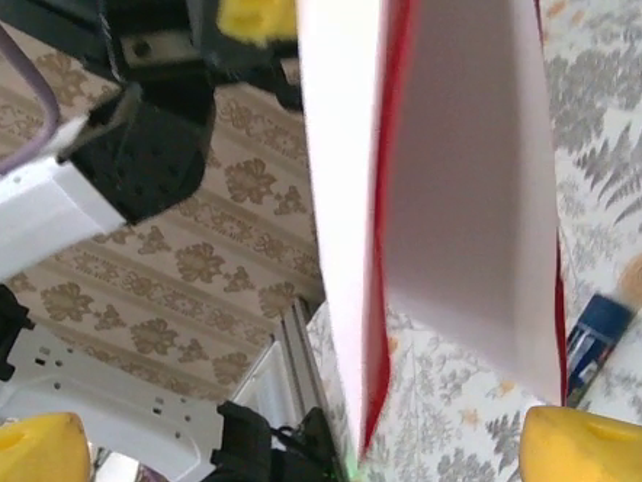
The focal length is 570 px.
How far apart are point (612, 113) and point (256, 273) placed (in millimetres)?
509

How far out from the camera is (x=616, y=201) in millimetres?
437

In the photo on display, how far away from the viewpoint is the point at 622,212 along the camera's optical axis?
42.7cm

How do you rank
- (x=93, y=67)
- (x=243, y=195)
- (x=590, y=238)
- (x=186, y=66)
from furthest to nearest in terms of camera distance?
(x=243, y=195) → (x=590, y=238) → (x=93, y=67) → (x=186, y=66)

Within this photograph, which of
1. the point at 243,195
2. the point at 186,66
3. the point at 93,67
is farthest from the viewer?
the point at 243,195

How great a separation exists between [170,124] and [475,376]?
33.8 centimetres

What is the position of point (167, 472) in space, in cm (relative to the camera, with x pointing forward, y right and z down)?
(48.8, -13.2, 19.9)

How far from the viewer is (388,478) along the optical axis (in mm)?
521

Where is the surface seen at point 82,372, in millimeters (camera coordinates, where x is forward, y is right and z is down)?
(453, -193, 106)

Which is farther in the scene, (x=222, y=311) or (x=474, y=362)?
(x=222, y=311)

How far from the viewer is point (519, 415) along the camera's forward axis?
1.409ft

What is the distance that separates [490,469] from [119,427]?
292mm

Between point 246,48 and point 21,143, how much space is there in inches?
24.54

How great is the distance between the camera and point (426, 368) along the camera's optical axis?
0.540 meters

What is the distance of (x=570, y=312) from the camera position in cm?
43.2

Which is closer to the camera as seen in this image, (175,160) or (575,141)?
(175,160)

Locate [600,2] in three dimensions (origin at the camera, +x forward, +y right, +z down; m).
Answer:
(0.551, 0.272, -0.233)

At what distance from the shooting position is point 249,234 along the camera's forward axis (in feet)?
2.609

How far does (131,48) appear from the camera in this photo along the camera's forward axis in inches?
7.53

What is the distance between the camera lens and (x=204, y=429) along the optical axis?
19.84 inches

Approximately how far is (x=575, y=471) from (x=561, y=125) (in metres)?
0.501

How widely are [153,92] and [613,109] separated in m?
0.388

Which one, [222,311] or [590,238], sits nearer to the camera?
[590,238]
